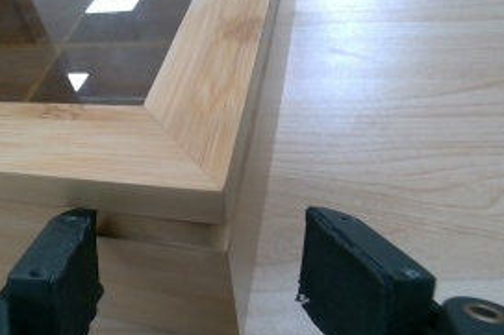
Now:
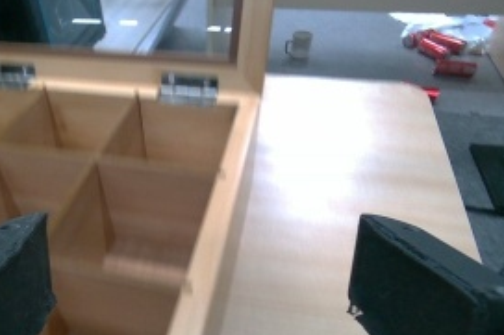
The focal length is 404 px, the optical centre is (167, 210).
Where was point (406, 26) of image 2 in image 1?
out of view
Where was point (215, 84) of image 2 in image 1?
out of view
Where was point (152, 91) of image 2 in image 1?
out of view
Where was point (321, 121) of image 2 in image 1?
out of view
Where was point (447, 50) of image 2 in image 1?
out of view
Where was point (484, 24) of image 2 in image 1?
out of view
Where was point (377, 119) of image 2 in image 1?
out of view
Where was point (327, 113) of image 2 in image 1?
out of view
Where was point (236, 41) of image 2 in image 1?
out of view
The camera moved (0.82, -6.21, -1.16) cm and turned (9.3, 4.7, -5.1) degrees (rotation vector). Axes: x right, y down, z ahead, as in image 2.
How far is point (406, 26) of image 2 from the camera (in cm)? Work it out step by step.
Match in image 1: out of view, so can't triangulate
Depth ≈ 195.7 cm
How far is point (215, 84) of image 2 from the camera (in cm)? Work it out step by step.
Match in image 1: out of view, so can't triangulate
Depth ≈ 25.7 cm
